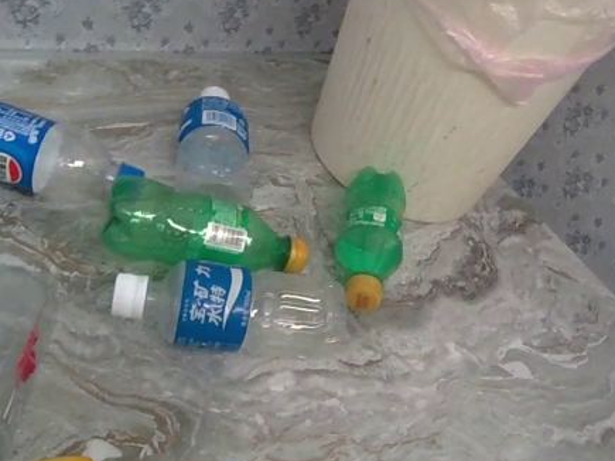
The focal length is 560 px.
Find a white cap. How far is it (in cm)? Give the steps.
Location: (130, 287)
Endpoints: (125, 318), (134, 275)
Apparent size = √((134 − 125)² + (318 − 275)²) = 44 px
Actual size ≈ 2.9 cm
Distance = focal length × actual size ÷ apparent size = 560 × 2.9 ÷ 44 = 36.9 cm
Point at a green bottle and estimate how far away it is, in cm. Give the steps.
Location: (369, 245)
Endpoints: (338, 237), (401, 241)
Apparent size = √((401 − 338)² + (241 − 237)²) = 63 px
Actual size ≈ 5.5 cm
Distance = focal length × actual size ÷ apparent size = 560 × 5.5 ÷ 63 = 48.9 cm
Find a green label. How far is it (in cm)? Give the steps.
Location: (379, 217)
Endpoints: (349, 214), (401, 221)
Apparent size = √((401 − 349)² + (221 − 214)²) = 52 px
Actual size ≈ 4.7 cm
Distance = focal length × actual size ÷ apparent size = 560 × 4.7 ÷ 52 = 50.6 cm
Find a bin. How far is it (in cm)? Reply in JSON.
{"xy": [416, 106], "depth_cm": 50.7}
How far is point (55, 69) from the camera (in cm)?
54.6
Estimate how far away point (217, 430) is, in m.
0.377
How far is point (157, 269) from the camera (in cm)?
43.9
